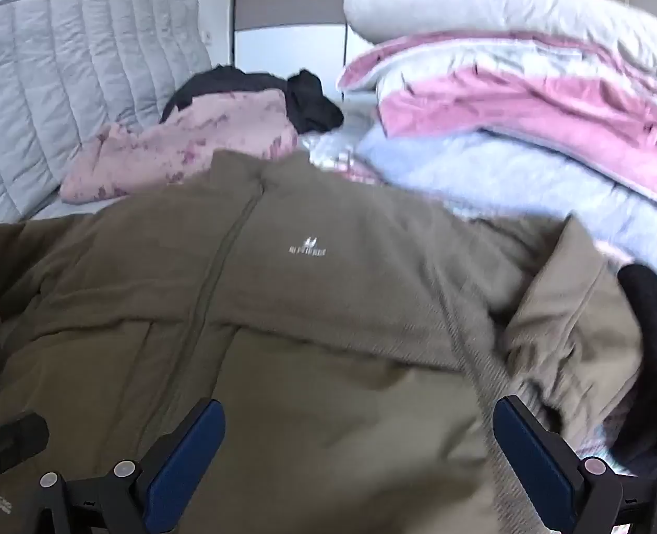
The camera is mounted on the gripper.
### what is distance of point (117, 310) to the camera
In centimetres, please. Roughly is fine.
That's 28 centimetres.

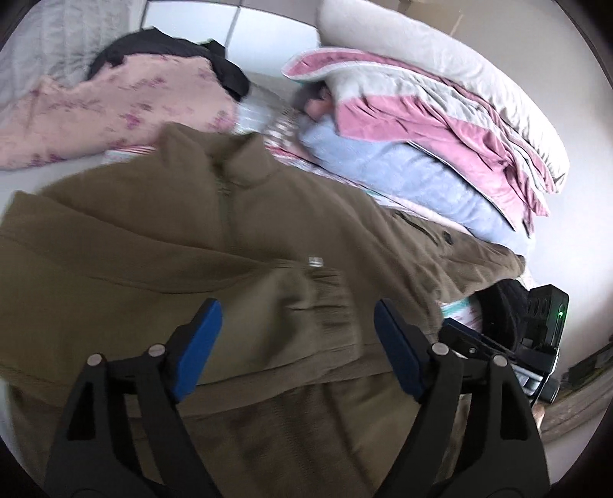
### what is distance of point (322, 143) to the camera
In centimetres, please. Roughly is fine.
That's 44 centimetres.

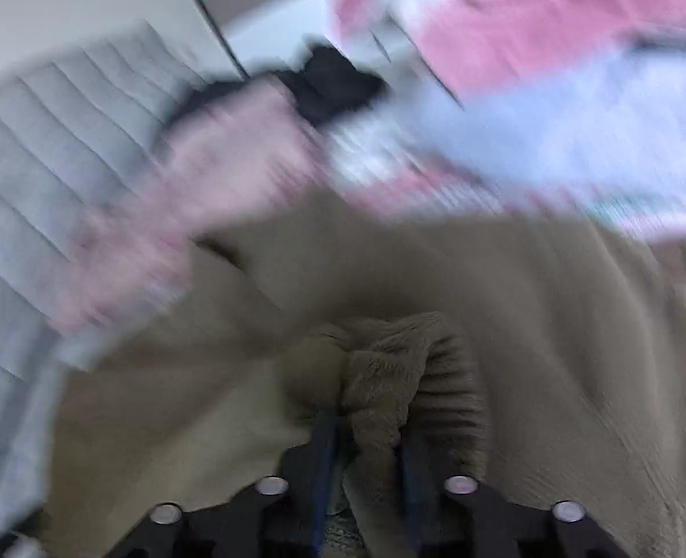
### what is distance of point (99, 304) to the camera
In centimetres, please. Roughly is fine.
That's 45 centimetres.

